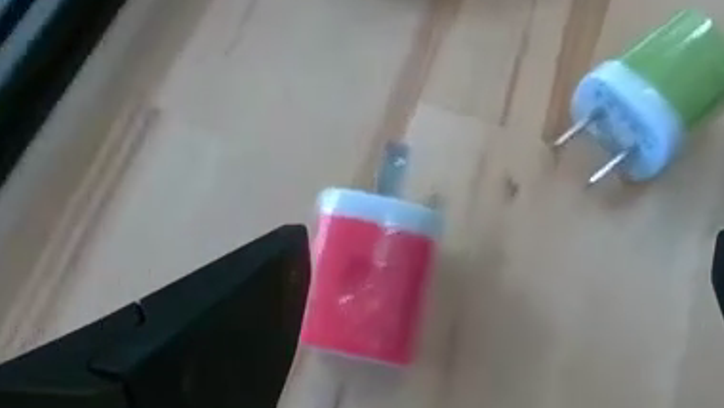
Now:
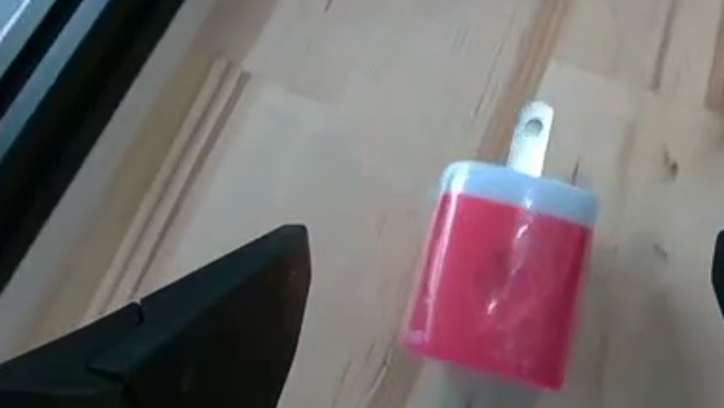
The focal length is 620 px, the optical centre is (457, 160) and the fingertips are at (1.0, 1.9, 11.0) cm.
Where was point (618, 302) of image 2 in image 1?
[469, 298]
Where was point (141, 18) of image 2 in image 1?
[54, 66]
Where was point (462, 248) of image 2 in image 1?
[332, 258]
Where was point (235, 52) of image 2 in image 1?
[145, 91]
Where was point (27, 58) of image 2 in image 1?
out of view
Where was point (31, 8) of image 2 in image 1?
out of view
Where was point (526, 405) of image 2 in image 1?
[392, 384]
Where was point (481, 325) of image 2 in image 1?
[344, 318]
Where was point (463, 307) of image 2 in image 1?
[331, 304]
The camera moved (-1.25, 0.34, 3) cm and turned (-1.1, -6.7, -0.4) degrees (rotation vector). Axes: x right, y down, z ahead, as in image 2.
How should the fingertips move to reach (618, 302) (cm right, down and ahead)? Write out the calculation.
Match in image 1: (469, 298)
Lens distortion: small
Without the rotation = (469, 298) rotated by (1.1, 6.7, 0.4) degrees = (541, 287)
Parallax in x = 541 − 618 = -77 px
Pixels from centre = 541 − 457 = 84 px
Depth = (focal length × move right − pixels from centre × move ahead) / parallax = (620 × (-1.25) − 84 × 3) / (-77) = (-775 − 252) / (-77) = -1027 / (-77) = 13.3 cm
Right of the camera = (x − centre x) × depth / focal length = (618 − 457) × 13.3 / 620 = 3.5 cm
Down from the camera = (y − centre y) × depth / focal length = (302 − 160) × 13.3 / 620 = 3.0 cm
Offset = (right, down, depth) − fingertips = (3.5, 3.0, 13.3) − (1.0, 1.9, 11.0) = (2.5, 1.1, 2.3) cm
Between the fingers? no
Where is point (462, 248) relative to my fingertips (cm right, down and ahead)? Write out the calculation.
Match in image 1: (332, 258)
Lens distortion: small
Without the rotation = (332, 258) rotated by (1.1, 6.7, 0.4) degrees = (406, 244)
Parallax in x = 406 − 462 = -56 px
Pixels from centre = 406 − 457 = -51 px
Depth = (focal length × move right − pixels from centre × move ahead) / parallax = (620 × (-1.25) − (-51) × 3) / (-56) = (-775 − (-153)) / (-56) = -622 / (-56) = 11.1 cm
Right of the camera = (x − centre x) × depth / focal length = (462 − 457) × 11.1 / 620 = 0.1 cm
Down from the camera = (y − centre y) × depth / focal length = (248 − 160) × 11.1 / 620 = 1.6 cm
Offset = (right, down, depth) − fingertips = (0.1, 1.6, 11.1) − (1.0, 1.9, 11.0) = (-0.9, -0.3, 0.1) cm
Between the fingers? yes
